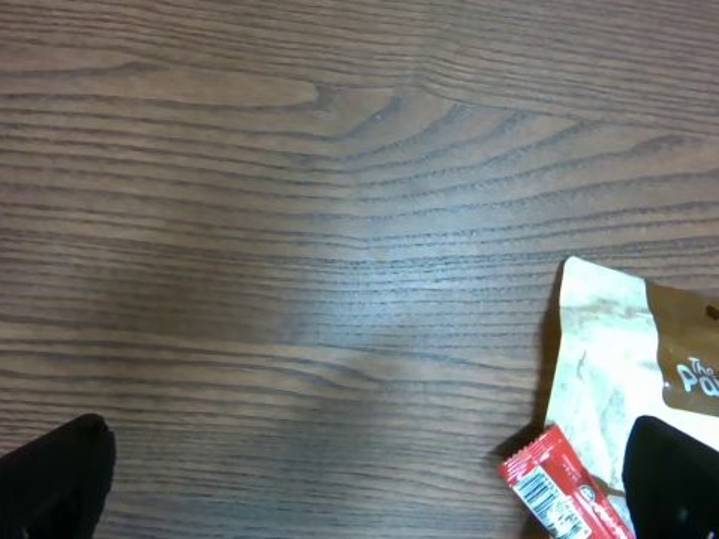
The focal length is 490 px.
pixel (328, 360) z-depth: 222 mm.
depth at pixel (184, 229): 219 mm.
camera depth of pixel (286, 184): 225 mm.
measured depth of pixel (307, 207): 225 mm.
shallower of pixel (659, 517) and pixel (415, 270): Pixel (659, 517).
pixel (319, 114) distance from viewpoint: 229 mm.
